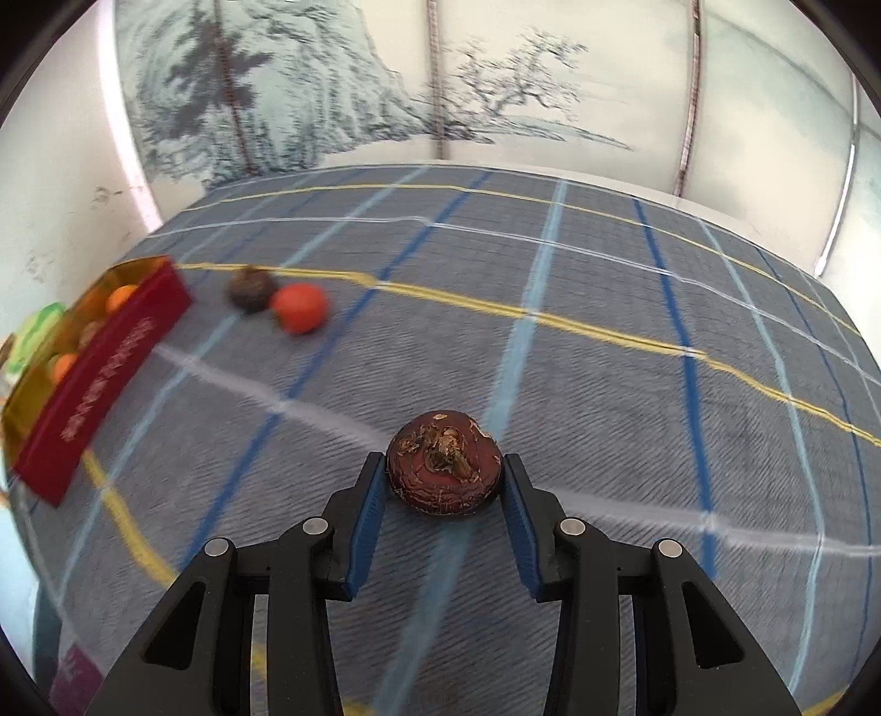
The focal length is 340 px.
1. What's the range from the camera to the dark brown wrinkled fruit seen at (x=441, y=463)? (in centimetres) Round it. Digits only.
11
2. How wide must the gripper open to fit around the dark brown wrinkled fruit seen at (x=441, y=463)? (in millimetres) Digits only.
35
